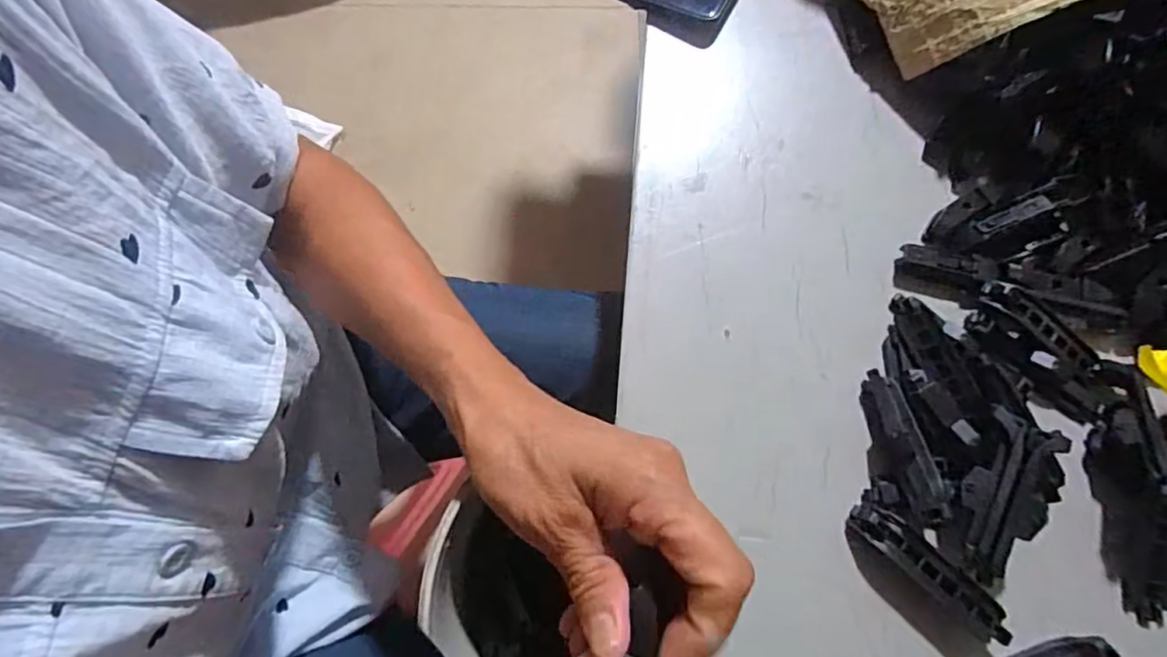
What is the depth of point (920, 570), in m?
0.279
